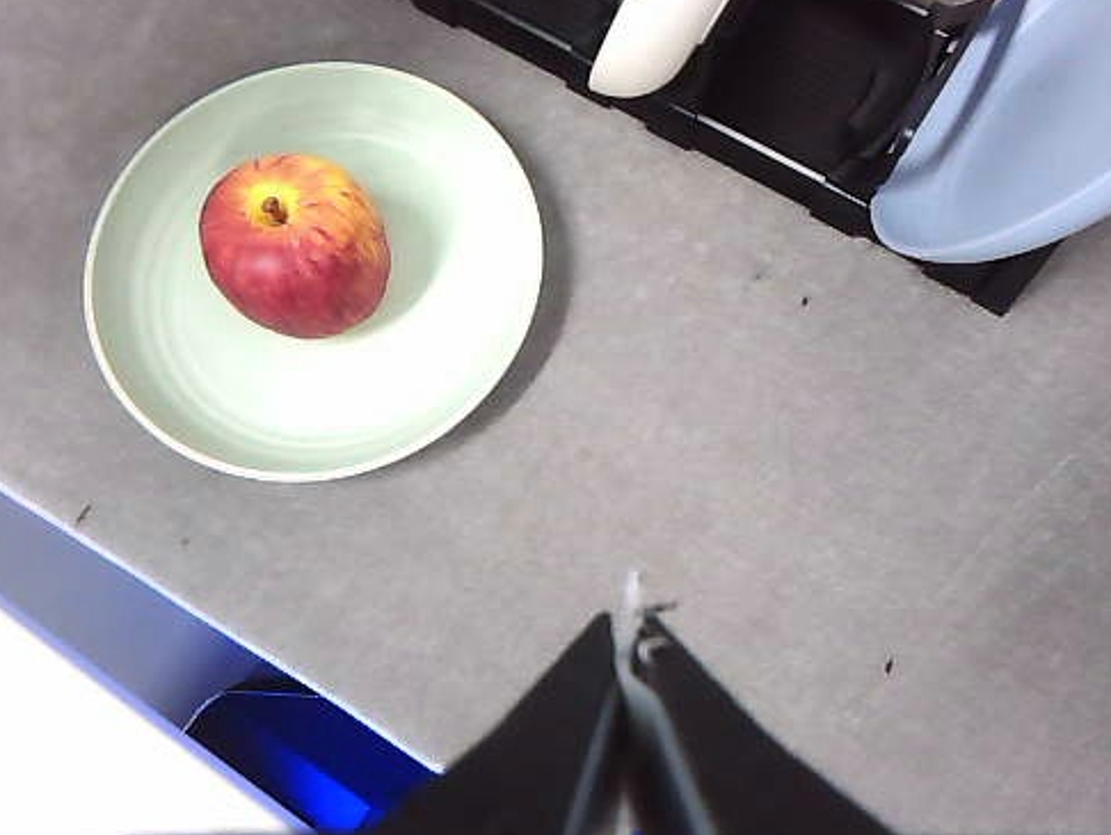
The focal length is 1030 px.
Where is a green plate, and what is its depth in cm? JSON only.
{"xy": [428, 364], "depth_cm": 45.4}
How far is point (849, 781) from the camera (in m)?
0.411
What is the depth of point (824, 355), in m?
0.461
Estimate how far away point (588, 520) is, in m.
0.441
